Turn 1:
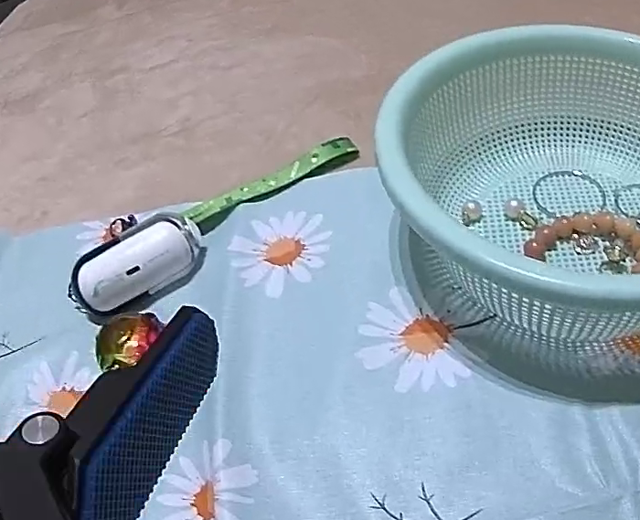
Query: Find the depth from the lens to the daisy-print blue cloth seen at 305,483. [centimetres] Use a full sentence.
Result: The picture puts the daisy-print blue cloth seen at 305,483 at a depth of 22.9 cm.
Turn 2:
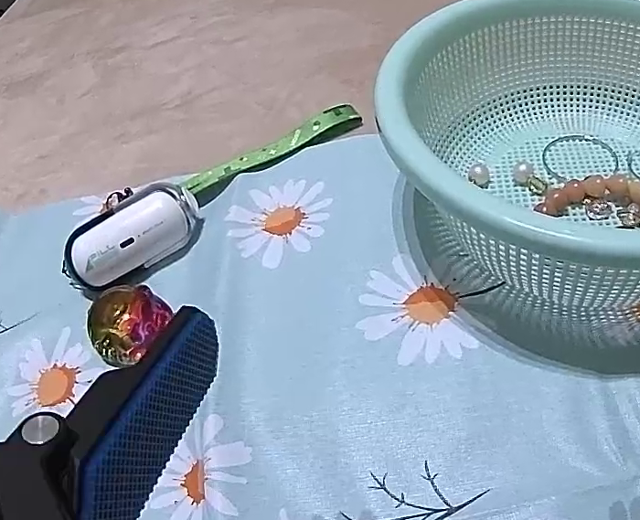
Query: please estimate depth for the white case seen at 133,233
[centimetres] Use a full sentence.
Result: The distance between the lens and the white case seen at 133,233 is 30.1 cm.
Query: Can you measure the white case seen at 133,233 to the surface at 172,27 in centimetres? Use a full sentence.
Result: The direct distance between the white case seen at 133,233 and the surface at 172,27 works out to 35.3 cm.
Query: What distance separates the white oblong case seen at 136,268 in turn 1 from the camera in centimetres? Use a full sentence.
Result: The z-distance from the camera to the white oblong case seen at 136,268 in turn 1 is 31.3 cm.
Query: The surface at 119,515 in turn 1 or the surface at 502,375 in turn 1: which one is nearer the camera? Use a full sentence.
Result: Comparing the surface at 119,515 in turn 1 and the surface at 502,375 in turn 1, the smaller distance from the camera belongs to the surface at 119,515 in turn 1.
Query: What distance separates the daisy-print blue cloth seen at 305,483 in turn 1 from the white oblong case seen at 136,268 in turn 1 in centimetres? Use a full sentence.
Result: The distance from the daisy-print blue cloth seen at 305,483 in turn 1 to the white oblong case seen at 136,268 in turn 1 is 15.5 cm.
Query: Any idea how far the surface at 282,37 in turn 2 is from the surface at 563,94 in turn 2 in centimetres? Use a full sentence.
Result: In the real scene, the surface at 282,37 in turn 2 and the surface at 563,94 in turn 2 are separated by 26.3 cm, point to point.
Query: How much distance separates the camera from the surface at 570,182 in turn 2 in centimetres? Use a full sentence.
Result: The surface at 570,182 in turn 2 sits 26.7 cm from the camera.
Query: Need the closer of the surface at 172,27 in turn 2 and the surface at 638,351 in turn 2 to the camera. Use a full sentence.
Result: Comparing how far the surface at 172,27 in turn 2 and the surface at 638,351 in turn 2 are from the camera, the nearer is the surface at 638,351 in turn 2.
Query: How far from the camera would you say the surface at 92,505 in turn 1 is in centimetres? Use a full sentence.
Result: Relative to the camera, the surface at 92,505 in turn 1 sits at a depth of 7.3 cm.
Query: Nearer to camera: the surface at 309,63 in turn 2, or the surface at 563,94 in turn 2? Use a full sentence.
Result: Of the surface at 309,63 in turn 2 and the surface at 563,94 in turn 2, the camera is closer to the surface at 563,94 in turn 2.
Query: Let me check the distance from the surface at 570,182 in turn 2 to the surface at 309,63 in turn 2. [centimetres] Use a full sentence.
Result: The direct distance between the surface at 570,182 in turn 2 and the surface at 309,63 in turn 2 works out to 24.0 cm.
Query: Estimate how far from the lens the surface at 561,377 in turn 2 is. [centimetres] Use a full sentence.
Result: Relative to the camera, the surface at 561,377 in turn 2 sits at a depth of 21.2 cm.
